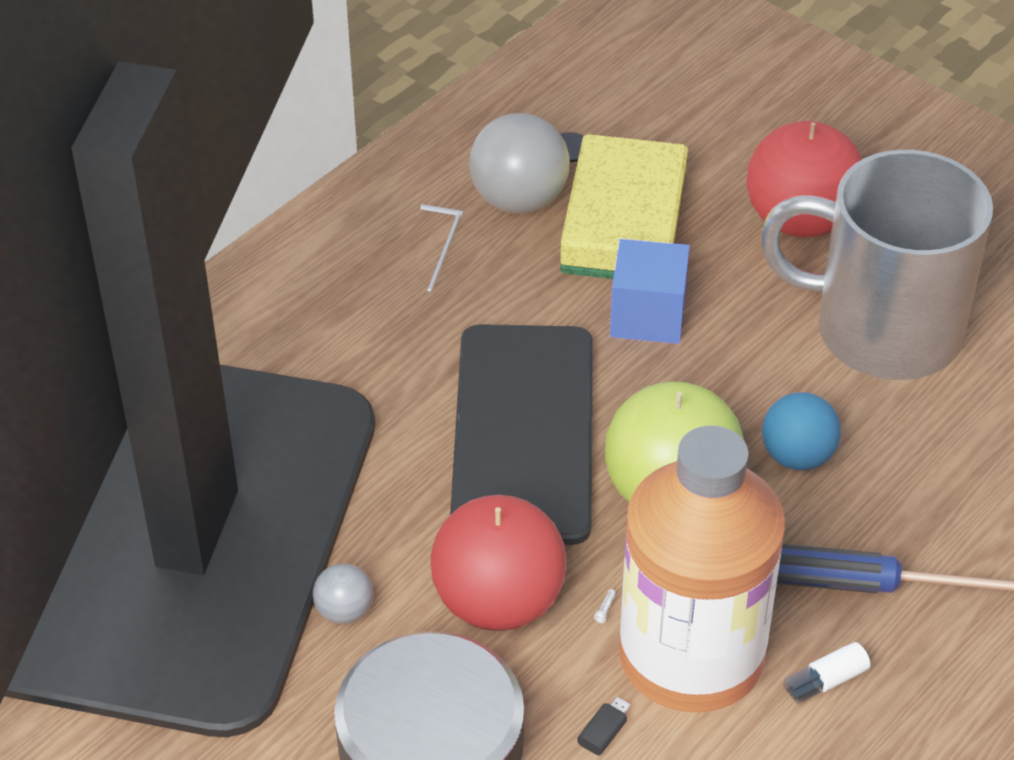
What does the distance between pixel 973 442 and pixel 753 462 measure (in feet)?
0.38

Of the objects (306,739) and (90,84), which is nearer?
(90,84)

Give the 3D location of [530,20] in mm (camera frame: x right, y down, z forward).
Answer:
(29, -451, 2694)

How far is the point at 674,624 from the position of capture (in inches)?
37.57

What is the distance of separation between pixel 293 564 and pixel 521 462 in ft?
0.43

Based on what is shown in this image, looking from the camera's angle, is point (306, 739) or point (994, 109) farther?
point (994, 109)

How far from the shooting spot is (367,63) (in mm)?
2637

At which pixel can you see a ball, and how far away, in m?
(801, 431), 1.072 m

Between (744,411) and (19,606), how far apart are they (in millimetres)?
416

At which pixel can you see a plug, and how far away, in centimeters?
(827, 672), 100.0 centimeters

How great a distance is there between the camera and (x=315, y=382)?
1129mm

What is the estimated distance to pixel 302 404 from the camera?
1119 mm

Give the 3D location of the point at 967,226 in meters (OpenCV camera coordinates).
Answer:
(0.243, -0.081, 1.133)

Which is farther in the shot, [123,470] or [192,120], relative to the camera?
[123,470]

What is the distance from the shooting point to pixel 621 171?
3.998 feet

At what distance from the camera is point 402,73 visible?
8.611ft

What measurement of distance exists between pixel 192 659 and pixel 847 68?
572 mm

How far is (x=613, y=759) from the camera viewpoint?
3.226 feet

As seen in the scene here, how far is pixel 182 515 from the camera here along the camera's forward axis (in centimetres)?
101.1
